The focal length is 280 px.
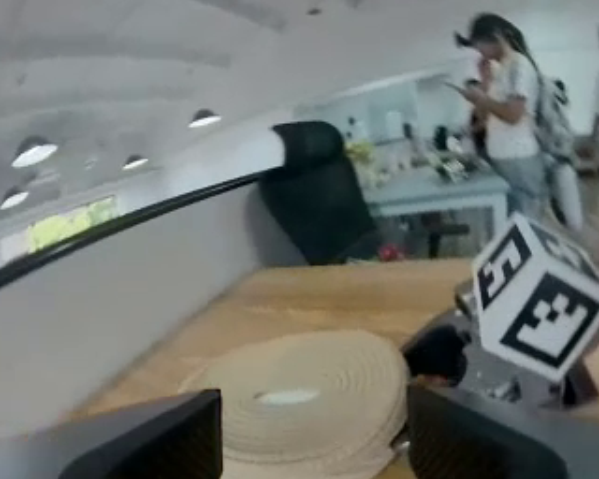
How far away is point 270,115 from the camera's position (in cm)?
618.9

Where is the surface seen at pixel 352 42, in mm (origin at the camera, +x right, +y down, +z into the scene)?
(986, -3921, 4932)

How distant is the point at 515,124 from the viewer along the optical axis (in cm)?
105.0

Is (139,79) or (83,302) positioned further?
(139,79)

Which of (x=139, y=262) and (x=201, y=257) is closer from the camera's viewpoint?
(x=139, y=262)

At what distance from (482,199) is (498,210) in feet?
0.303

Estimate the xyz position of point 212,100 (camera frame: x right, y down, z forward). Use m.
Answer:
(-2.156, -3.434, 6.531)

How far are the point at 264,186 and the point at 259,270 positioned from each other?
0.838 ft

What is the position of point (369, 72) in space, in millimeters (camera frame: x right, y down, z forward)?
(1344, -3365, 5113)

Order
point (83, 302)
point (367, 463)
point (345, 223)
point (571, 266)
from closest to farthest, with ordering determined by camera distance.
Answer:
point (571, 266) → point (367, 463) → point (83, 302) → point (345, 223)

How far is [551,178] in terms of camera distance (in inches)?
41.82

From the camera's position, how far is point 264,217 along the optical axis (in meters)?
0.946

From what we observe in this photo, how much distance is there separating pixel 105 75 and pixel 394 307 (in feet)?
20.361

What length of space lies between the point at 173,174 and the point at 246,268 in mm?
6987

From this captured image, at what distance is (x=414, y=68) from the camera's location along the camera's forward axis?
15.483 feet

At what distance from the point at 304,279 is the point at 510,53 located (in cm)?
144.9

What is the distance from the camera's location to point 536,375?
0.458ft

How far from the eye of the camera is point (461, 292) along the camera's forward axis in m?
0.202

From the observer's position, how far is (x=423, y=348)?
0.819 feet

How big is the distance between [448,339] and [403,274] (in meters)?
0.323

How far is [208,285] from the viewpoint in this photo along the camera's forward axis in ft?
2.365

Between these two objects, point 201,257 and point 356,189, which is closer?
point 201,257

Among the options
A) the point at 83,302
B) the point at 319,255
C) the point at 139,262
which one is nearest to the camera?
the point at 83,302
